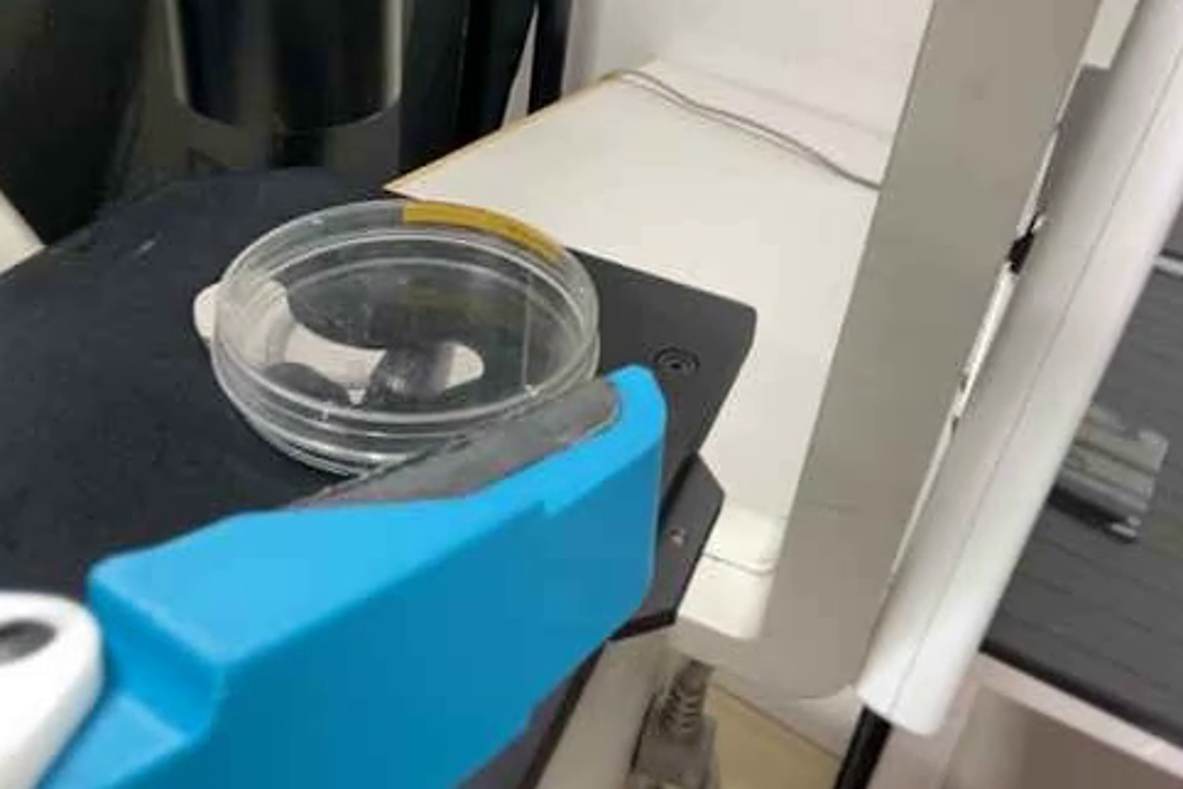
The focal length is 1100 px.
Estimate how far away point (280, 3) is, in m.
0.213
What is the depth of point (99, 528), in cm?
23.0
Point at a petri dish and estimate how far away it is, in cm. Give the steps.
Pixel: (410, 327)
Endpoints: (221, 387), (573, 259)
Span in the image = √((573 - 221)² + (387 - 259)²) = 375 px
True span ≈ 9.5 cm
Depth = focal length · true span / span in the image = 1100 · 9.5 / 375 = 27.9 cm
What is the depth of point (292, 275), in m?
0.292
